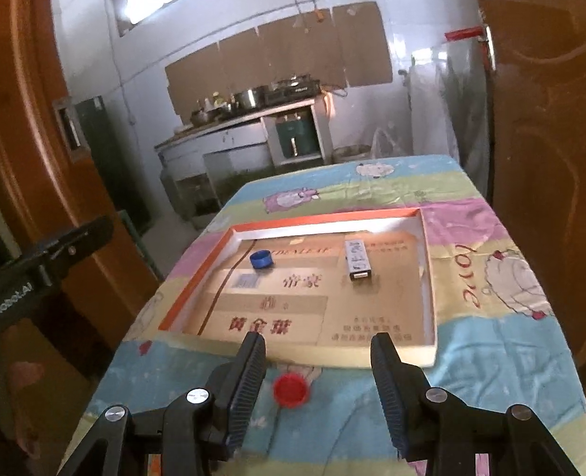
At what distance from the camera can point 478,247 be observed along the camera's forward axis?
31.9cm

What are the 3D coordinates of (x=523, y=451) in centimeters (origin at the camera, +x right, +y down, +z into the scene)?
(5.7, 5.2, 4.0)

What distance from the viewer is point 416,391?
74mm

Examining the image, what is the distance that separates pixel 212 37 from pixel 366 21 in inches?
46.54

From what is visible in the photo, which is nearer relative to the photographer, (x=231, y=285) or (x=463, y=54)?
(x=231, y=285)

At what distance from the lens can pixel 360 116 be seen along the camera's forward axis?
1994 mm

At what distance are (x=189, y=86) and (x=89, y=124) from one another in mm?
1018

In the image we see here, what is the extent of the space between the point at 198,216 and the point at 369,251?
2.108 m

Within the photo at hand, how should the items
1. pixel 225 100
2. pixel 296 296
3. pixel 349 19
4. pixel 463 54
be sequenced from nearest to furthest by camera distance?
pixel 296 296, pixel 463 54, pixel 349 19, pixel 225 100

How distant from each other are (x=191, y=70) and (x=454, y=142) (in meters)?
2.072

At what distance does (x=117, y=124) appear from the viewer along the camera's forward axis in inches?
96.56

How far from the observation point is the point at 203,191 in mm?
2149

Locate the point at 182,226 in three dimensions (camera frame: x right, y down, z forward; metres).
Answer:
(-0.976, -0.115, 2.464)

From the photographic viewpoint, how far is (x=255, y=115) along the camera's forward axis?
5.483ft

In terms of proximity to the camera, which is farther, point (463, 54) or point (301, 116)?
point (301, 116)

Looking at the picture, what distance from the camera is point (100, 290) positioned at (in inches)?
13.86

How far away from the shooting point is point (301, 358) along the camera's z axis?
0.808 ft

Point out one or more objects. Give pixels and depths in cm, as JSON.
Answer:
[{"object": "blue cap", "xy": [259, 259], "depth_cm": 39.2}, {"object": "shallow box lid", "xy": [427, 351], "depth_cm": 19.8}, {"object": "red bottle cap", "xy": [290, 389], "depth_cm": 22.4}, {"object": "tabletop", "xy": [490, 365], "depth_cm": 18.9}]
